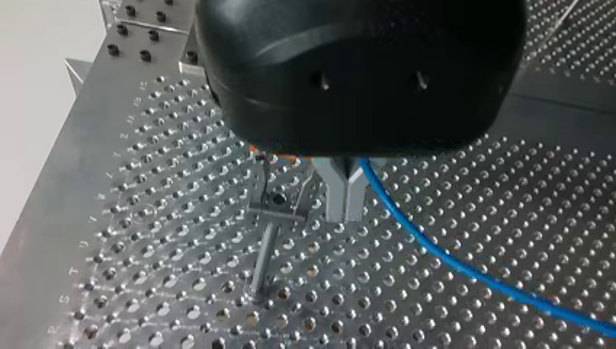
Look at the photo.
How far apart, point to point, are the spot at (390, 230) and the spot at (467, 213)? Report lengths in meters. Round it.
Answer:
0.08 meters
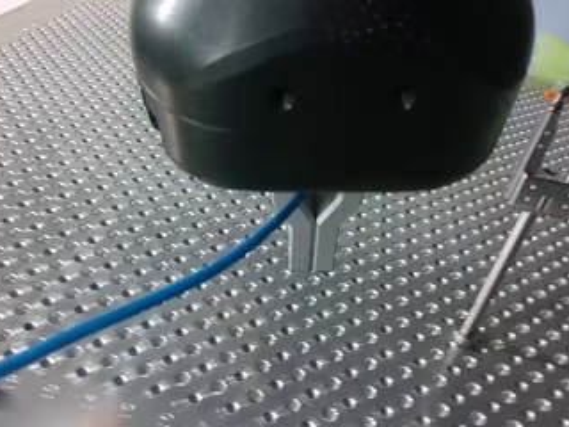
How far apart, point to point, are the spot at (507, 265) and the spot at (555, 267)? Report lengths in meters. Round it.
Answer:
0.14 meters
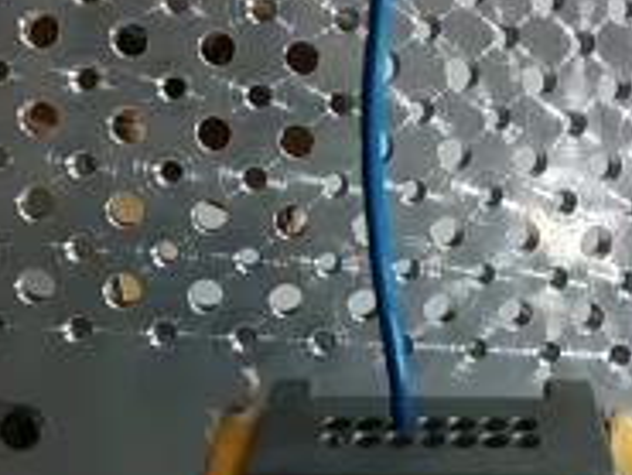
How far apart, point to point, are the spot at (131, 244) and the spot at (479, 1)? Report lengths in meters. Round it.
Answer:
0.10 meters
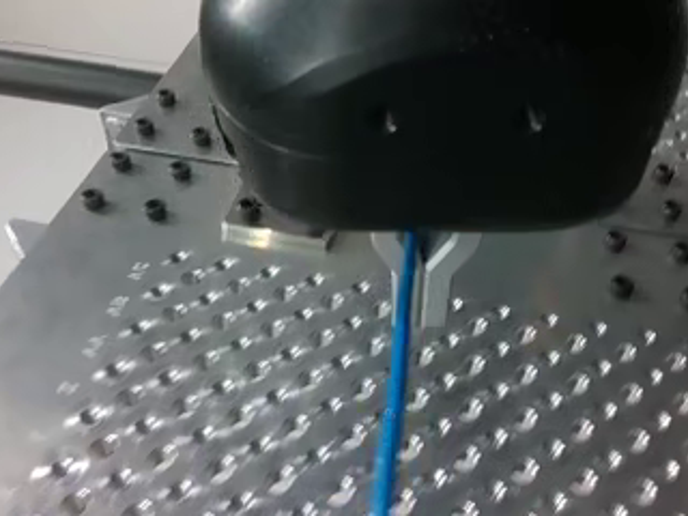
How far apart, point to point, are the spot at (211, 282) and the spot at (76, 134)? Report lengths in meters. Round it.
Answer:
1.40 meters
